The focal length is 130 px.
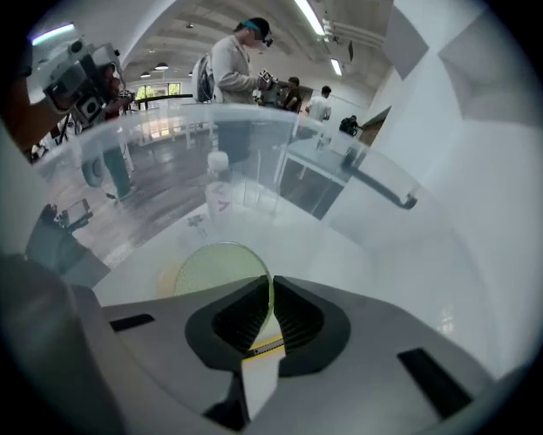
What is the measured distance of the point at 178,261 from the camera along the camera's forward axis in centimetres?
27.2

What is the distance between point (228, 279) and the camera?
0.406 ft

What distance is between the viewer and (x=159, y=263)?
0.829 ft

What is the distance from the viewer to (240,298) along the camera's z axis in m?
0.072

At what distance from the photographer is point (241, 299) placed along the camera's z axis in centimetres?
7.3

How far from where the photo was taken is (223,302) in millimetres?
66

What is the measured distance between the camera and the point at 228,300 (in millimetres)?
69

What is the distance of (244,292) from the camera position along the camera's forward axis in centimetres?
8.0
